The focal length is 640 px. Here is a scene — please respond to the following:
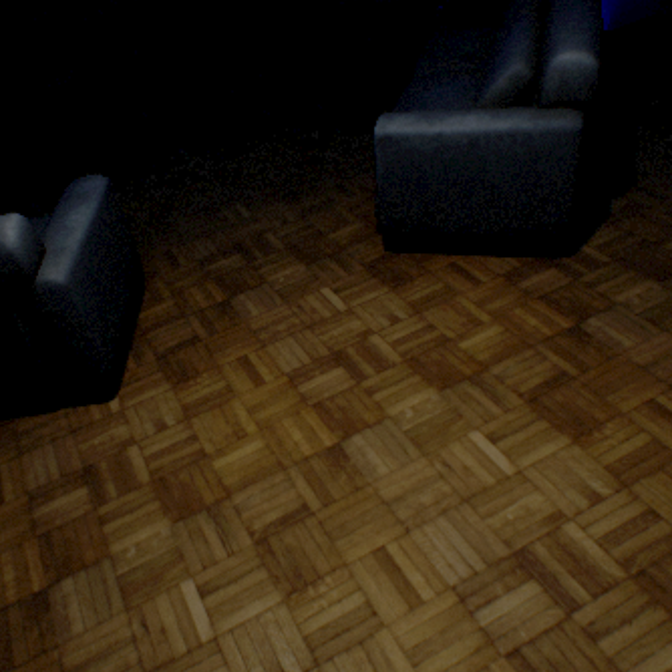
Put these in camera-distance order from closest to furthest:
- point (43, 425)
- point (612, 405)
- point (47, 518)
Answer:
point (47, 518) → point (612, 405) → point (43, 425)

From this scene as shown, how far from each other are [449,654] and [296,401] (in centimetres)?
124

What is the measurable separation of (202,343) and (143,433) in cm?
63

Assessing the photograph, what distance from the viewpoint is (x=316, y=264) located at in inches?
146

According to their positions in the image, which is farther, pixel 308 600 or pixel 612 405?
pixel 612 405

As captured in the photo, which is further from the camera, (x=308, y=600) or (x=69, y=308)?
(x=69, y=308)

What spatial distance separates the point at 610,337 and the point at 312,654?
74.4 inches

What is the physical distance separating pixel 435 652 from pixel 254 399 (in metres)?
1.33

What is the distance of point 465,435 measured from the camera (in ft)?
8.70

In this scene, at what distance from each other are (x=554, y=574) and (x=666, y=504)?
49 centimetres

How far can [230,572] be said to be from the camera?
2.28 meters

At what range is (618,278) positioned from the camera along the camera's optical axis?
3.31 metres

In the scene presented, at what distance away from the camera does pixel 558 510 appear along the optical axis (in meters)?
2.36

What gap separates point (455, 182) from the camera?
3.28 meters

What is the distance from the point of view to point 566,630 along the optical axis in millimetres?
2035

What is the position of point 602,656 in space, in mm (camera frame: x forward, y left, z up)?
(1971, -767, -940)

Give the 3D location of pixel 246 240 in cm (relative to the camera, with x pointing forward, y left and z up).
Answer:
(402, 58, 60)

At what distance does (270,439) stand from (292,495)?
32cm

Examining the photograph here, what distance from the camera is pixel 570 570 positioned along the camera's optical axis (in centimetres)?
218

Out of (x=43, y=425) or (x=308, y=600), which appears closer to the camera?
(x=308, y=600)

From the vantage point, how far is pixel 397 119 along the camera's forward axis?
3.24 meters

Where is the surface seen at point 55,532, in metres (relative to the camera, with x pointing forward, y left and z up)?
(2.48, 1.13, -0.79)

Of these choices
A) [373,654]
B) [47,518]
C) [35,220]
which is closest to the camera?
[373,654]
